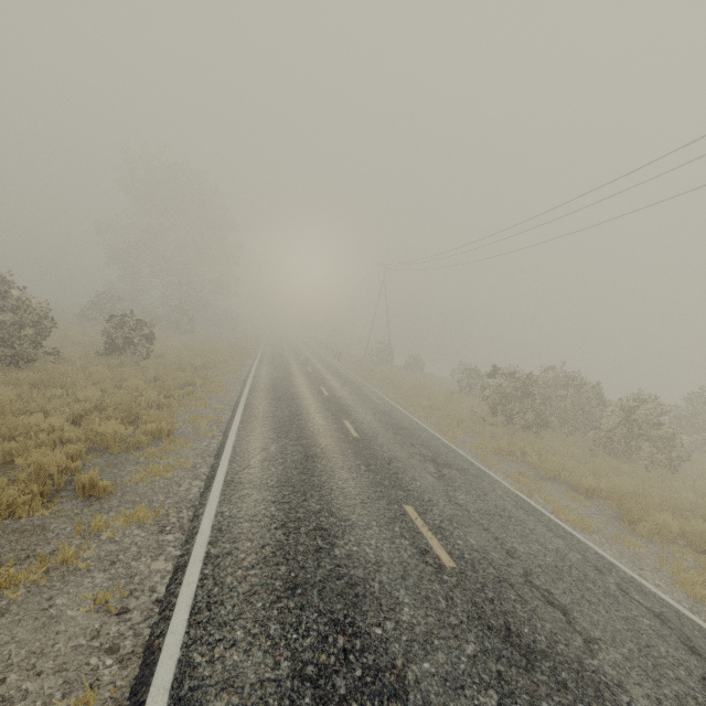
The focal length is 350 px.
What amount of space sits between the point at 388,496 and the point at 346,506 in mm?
1088

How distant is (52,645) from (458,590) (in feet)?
15.0

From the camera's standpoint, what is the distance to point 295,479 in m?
7.39

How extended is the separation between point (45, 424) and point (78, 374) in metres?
5.39

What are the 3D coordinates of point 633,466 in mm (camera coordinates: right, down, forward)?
(10265, 4134, 12906)

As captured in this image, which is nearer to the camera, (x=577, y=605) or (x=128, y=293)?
(x=577, y=605)

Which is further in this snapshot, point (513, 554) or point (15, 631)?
point (513, 554)

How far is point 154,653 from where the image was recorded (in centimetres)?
342

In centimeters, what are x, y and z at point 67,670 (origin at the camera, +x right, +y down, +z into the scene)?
(-262, 292, 325)

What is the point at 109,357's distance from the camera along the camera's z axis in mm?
15781

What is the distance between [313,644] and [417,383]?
2435 centimetres

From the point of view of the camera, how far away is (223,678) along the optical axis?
3223mm

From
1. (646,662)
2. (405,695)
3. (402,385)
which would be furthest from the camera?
(402,385)

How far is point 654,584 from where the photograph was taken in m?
6.25

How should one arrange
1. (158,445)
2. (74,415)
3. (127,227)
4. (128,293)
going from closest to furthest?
(158,445)
(74,415)
(128,293)
(127,227)

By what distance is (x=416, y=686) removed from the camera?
3.39m

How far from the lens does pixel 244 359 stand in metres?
25.4

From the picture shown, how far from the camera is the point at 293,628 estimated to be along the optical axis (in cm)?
384

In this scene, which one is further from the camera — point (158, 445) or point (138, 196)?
point (138, 196)

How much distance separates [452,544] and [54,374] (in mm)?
12599

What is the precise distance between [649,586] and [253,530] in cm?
666
